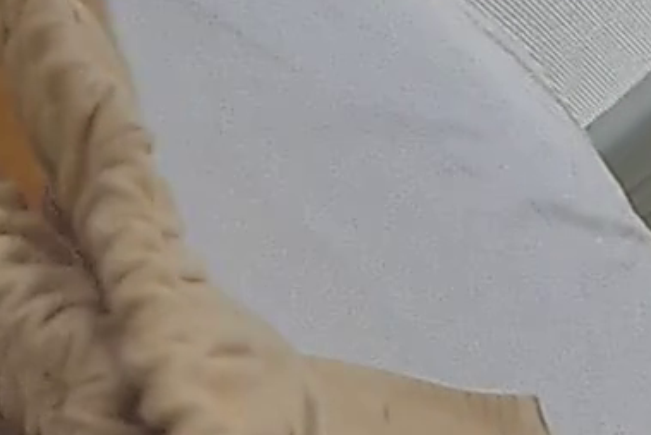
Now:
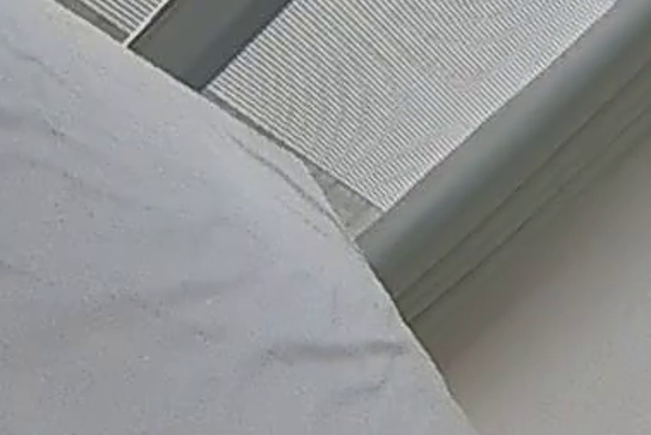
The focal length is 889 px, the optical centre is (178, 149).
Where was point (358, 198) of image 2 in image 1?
[574, 101]
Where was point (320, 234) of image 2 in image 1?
[552, 113]
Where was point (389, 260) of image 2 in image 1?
[605, 167]
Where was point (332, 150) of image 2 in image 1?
[550, 45]
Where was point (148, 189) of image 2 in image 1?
[389, 35]
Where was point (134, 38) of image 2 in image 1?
out of view
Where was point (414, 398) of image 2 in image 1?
out of view
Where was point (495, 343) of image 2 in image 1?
out of view
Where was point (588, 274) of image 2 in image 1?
out of view
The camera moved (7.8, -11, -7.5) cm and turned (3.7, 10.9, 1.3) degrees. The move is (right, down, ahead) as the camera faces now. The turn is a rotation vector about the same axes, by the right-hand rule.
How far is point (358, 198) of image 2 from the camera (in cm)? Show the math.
Same point in image 1: (574, 101)
Lens distortion: too large to triangulate
Depth by eye ~ 202.2 cm
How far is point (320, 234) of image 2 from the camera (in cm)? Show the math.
Same point in image 1: (552, 113)
Lens distortion: too large to triangulate
Depth by eye ~ 151.9 cm
